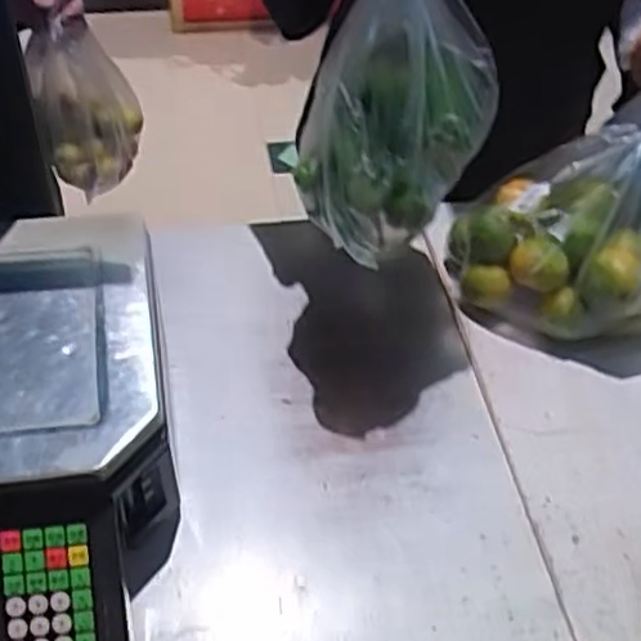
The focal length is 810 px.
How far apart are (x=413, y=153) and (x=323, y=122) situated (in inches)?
3.42

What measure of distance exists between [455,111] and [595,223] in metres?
0.234

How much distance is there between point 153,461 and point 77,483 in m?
0.070

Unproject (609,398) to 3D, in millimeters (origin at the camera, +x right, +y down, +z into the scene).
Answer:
(304, 87, 880)

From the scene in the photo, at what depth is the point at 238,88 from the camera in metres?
2.763

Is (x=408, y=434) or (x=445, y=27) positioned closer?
(x=445, y=27)

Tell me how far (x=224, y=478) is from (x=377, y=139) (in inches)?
13.47

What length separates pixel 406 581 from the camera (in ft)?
2.360

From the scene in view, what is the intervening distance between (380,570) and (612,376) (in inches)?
13.85

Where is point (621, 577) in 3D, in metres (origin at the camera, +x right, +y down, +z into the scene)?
(0.273, 0.236, 0.736)

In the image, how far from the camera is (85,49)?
3.089ft

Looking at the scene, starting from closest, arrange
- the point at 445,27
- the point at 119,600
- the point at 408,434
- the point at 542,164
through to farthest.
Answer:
the point at 119,600, the point at 445,27, the point at 408,434, the point at 542,164

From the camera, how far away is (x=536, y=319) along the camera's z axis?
911 mm

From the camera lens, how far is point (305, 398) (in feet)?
2.799

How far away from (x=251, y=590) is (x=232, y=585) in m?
0.018

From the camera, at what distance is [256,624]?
68.8 centimetres

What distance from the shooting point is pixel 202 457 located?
790 millimetres

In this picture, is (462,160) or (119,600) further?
(462,160)

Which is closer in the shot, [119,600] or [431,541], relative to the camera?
[119,600]

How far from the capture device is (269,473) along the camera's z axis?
79.3 cm

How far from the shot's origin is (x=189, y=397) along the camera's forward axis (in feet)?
2.767

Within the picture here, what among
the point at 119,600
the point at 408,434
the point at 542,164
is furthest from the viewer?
the point at 542,164

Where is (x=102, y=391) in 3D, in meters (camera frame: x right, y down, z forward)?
(-0.180, 0.060, 0.656)
